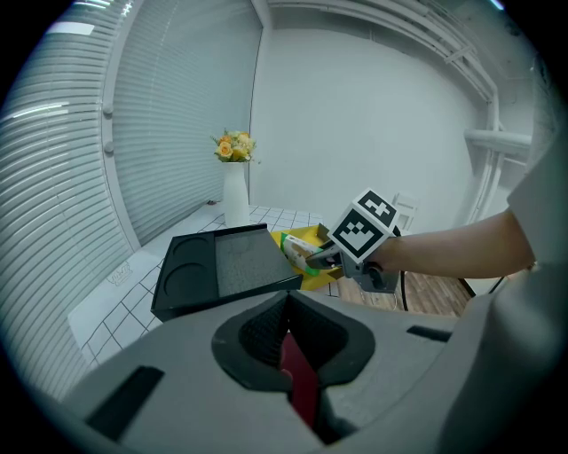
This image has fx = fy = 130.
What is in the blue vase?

The vase is white; it holds flowers.

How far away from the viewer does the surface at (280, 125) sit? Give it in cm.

The depth is 107.1 cm.

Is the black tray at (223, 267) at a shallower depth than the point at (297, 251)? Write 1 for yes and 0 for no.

1

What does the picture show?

A fisheye view of a room where a person's arm works a gripper with marker cubes at a table holding a tray, a container and flowers.

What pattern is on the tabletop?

White squares with dark grid lines

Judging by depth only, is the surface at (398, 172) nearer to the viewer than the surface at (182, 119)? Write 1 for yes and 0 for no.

0

